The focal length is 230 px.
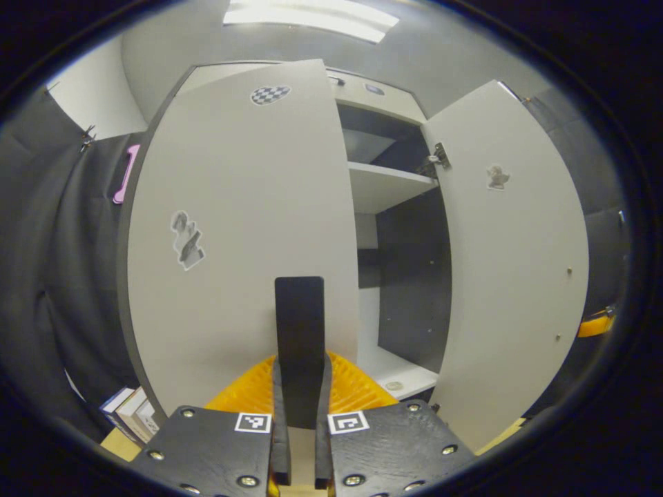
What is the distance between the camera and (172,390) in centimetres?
15.9

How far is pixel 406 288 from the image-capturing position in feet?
1.657

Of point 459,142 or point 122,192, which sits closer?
point 459,142

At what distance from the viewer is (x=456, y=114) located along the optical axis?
0.292 metres

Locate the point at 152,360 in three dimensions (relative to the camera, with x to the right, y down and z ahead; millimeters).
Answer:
(-199, 150, 158)

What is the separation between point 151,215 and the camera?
0.605 ft

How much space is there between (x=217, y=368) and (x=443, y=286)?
1.345 feet

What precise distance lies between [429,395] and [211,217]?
56.0 centimetres

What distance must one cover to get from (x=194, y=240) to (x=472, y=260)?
0.406 metres

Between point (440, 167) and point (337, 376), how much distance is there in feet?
1.419

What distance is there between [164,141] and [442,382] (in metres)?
0.668

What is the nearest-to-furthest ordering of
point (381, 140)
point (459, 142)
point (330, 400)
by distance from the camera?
point (330, 400) < point (459, 142) < point (381, 140)

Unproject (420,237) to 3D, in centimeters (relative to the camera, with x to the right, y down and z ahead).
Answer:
(19.8, -2.7, 45.8)

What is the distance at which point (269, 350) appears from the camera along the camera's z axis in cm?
21.0

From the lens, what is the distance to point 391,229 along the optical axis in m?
0.560

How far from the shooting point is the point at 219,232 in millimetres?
212

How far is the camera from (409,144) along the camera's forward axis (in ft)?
1.458

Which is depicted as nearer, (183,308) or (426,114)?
(183,308)

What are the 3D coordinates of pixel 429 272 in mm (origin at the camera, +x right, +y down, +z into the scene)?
(209, 55, 434)

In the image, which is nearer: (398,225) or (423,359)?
(423,359)

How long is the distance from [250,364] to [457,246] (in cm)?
38.3

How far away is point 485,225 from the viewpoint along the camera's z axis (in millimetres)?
291

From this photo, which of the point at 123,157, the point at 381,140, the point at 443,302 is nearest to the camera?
the point at 443,302
